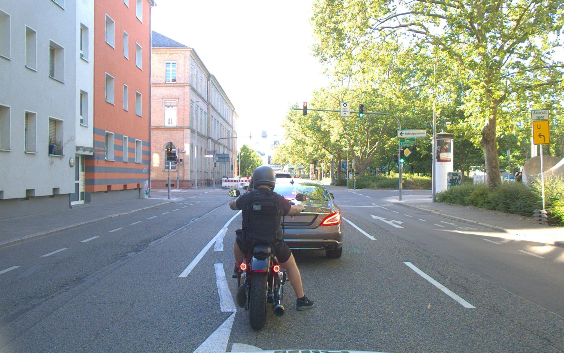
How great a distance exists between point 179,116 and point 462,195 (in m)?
32.4

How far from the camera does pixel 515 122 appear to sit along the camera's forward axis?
87.3 feet

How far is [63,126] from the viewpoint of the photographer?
1871 centimetres

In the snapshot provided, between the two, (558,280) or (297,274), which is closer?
(297,274)

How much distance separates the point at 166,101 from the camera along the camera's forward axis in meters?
48.2

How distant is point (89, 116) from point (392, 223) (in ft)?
46.4

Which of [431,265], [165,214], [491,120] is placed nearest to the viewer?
[431,265]

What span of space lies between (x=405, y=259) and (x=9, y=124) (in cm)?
1293

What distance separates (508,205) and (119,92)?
64.2 ft

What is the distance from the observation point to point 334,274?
750 cm

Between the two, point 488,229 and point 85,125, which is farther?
point 85,125

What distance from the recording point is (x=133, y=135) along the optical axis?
27.6 m

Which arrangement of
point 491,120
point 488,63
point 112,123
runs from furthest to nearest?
point 112,123 → point 491,120 → point 488,63

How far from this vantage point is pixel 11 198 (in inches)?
588

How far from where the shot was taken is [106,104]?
23.3 meters

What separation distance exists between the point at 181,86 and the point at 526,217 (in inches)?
1495

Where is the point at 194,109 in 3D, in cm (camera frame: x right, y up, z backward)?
(-993, 664, -5131)

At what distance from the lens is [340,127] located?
180 feet

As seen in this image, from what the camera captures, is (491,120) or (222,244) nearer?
(222,244)

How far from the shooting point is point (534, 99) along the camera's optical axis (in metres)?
21.7

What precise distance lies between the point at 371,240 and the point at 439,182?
22551 mm

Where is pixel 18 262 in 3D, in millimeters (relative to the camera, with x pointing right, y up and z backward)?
(-4911, -1551, -8689)

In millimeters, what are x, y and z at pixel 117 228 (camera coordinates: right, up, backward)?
(-4961, -1538, -13886)
